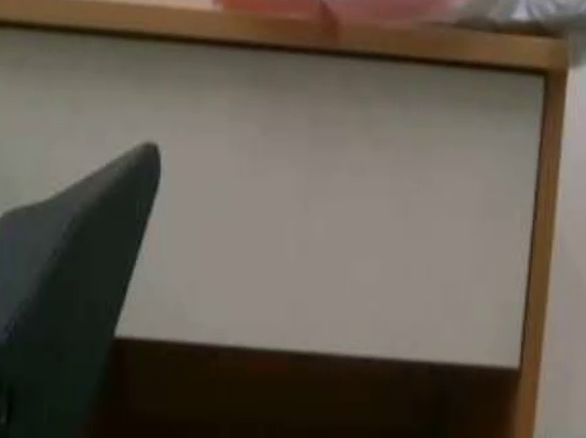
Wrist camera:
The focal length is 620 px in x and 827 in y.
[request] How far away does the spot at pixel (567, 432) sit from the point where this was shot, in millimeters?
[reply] That's 763 mm.
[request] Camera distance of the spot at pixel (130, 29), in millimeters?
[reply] Depth: 360 mm.
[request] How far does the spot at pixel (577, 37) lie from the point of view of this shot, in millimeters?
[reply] Roughly 376 mm.
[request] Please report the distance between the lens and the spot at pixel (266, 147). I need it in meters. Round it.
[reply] About 0.38 m from the camera.
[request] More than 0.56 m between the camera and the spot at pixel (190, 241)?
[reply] No
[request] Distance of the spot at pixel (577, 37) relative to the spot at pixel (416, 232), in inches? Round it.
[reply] Roughly 6 in in a straight line.
